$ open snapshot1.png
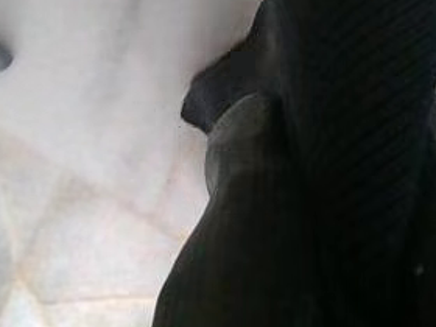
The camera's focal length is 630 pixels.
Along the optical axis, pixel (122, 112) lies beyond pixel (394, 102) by 59 cm.
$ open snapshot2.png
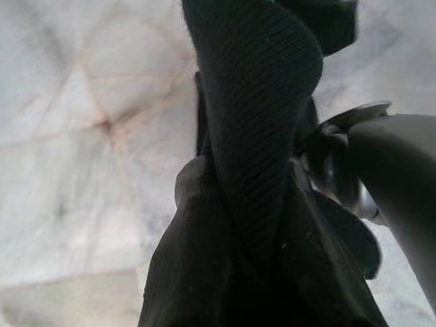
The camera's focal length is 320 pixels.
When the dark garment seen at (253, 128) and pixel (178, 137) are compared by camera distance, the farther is pixel (178, 137).
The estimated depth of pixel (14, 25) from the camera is 62 cm.
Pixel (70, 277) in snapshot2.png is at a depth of 68 cm.
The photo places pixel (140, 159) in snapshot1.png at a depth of 66 cm.
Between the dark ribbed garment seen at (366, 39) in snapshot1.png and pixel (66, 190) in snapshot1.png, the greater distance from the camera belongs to pixel (66, 190) in snapshot1.png.
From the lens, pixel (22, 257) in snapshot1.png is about 72 cm away.
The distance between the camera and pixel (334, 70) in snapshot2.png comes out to 58 cm.
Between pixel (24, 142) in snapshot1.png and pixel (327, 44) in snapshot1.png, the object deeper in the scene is pixel (24, 142) in snapshot1.png.
